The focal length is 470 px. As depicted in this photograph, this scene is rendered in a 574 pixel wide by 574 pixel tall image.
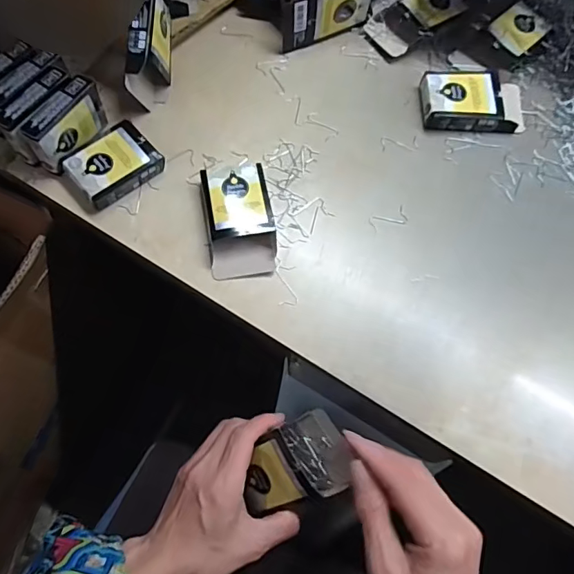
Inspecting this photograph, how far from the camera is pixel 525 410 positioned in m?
0.390

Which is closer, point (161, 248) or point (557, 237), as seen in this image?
point (161, 248)

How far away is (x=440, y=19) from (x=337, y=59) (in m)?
0.113

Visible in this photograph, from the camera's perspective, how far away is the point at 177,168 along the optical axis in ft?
1.413

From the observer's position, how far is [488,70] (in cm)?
48.4

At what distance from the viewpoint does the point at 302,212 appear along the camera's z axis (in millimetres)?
430

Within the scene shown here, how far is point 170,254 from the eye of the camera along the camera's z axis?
0.401m

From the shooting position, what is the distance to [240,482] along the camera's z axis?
1.117 ft

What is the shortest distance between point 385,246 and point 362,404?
0.138 m

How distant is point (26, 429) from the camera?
561 mm

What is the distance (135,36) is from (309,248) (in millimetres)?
242

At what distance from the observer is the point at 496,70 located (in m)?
0.480

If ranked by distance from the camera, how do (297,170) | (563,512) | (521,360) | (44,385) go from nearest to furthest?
(563,512) < (521,360) < (297,170) < (44,385)

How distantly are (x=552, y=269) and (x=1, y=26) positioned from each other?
1.857ft

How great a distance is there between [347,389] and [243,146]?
0.245 m

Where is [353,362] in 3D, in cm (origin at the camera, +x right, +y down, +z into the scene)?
(5.2, 6.0, 39.2)

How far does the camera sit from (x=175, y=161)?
430 millimetres

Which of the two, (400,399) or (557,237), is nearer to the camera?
(400,399)

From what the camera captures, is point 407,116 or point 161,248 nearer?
point 161,248

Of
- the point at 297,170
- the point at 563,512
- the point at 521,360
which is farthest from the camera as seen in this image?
the point at 297,170

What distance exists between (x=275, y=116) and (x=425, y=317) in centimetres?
24.0

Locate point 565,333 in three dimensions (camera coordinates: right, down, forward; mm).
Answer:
(233, 39, 425)

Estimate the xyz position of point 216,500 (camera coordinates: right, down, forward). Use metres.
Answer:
(-0.050, 0.147, 0.330)
